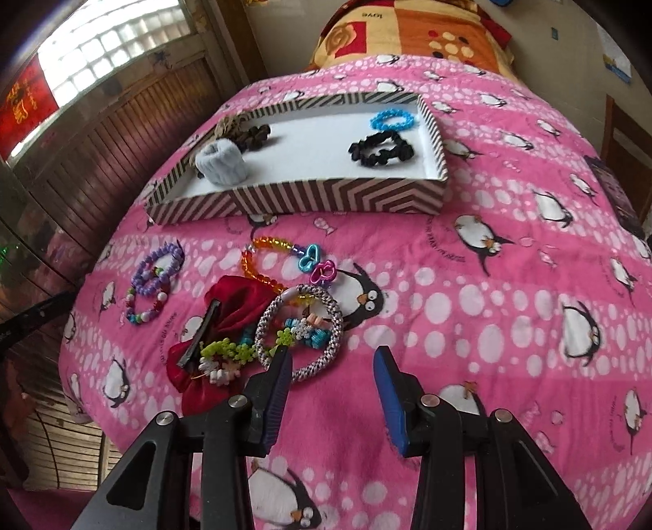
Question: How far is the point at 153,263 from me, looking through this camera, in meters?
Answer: The point at 153,263 sits about 0.236 m away.

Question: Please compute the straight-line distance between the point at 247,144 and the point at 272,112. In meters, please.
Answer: 0.092 m or so.

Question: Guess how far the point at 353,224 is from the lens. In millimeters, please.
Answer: 199 mm from the camera.

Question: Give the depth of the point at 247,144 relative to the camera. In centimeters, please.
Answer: 29.4 cm, roughly.

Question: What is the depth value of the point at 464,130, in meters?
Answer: Estimated at 0.253 m.

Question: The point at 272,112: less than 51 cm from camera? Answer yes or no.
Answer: yes

